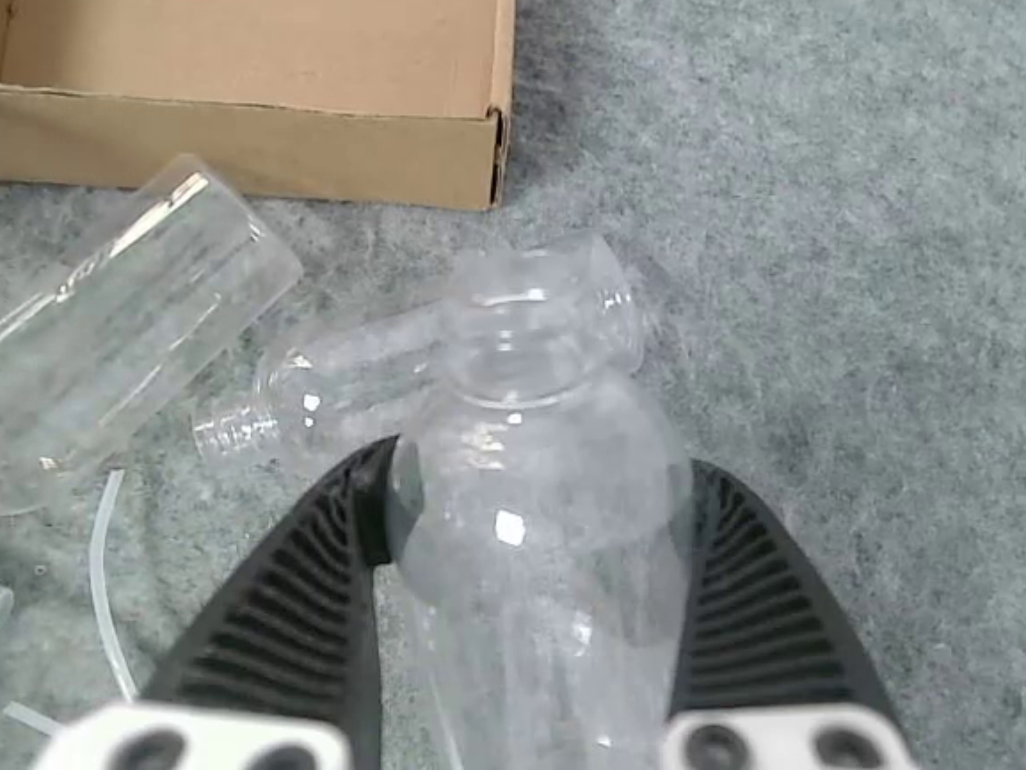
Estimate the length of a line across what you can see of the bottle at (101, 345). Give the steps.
Actual size ≈ 5.0 cm
Edges: (42, 280), (158, 408)
Size in pixels = √((158 - 42)² + (408 - 280)²) = 173 px
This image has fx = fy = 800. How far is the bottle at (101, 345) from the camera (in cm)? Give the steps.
Depth = focal length · actual size / size in pixels = 800 · 5.0 / 173 = 23.1 cm
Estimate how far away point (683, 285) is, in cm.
25.3
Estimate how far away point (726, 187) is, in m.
0.266
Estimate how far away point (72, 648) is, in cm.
19.8
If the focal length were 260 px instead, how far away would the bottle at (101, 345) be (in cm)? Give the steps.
Depth = focal length · actual size / size in pixels = 260 · 5.0 / 173 = 7.5 cm
